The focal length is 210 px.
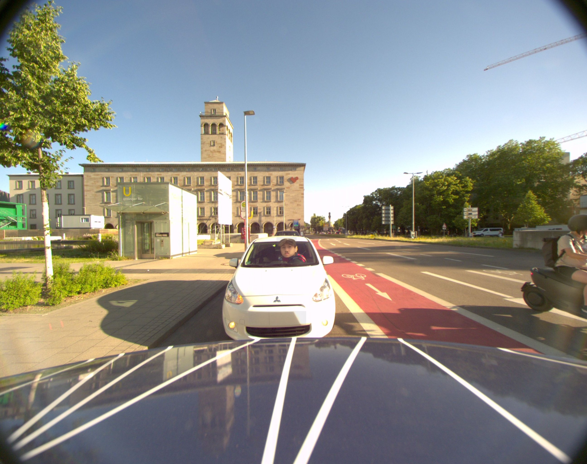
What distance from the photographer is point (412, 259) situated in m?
11.0

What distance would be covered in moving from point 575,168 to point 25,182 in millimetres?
143324

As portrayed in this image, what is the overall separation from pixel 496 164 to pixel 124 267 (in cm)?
8574

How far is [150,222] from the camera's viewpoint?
11.3 metres

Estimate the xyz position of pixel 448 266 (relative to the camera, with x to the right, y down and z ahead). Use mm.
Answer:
(6634, 1385, 8861)

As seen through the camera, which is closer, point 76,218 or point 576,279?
point 576,279

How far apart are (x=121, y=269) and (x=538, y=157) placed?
85395mm

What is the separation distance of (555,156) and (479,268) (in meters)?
72.2

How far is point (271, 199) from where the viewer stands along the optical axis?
183 feet

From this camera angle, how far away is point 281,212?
62328 millimetres

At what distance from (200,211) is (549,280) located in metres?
60.4

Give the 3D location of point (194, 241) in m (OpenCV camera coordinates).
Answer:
(-6.95, 0.48, 14.29)

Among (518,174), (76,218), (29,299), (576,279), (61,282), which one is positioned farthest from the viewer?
(518,174)

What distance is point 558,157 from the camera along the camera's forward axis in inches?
1956

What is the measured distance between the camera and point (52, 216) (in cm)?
5833

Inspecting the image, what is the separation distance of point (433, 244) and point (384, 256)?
9.90 metres

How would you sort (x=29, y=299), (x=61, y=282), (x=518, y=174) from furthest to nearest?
(x=518, y=174) > (x=61, y=282) > (x=29, y=299)

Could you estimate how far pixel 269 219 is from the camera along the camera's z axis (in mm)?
56004

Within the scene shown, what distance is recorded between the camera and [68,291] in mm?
4769

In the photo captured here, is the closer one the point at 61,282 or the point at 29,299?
the point at 29,299

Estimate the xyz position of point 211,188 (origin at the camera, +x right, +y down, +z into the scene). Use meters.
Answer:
(-22.44, -12.35, 55.66)

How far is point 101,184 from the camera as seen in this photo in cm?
5498

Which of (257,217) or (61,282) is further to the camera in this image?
(257,217)
